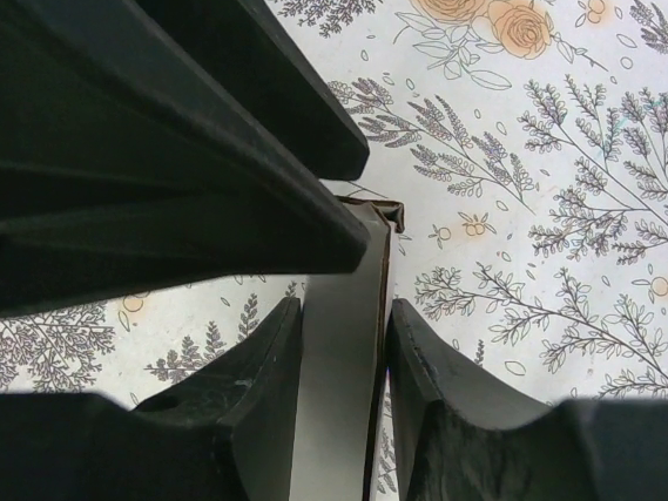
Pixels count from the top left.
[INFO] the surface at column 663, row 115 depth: 25 cm
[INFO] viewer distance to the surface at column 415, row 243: 23 cm
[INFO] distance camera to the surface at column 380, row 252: 13 cm
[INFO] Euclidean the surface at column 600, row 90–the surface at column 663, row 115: 4 cm
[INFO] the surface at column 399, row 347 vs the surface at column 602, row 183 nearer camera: the surface at column 399, row 347
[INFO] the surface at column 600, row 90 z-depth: 24 cm
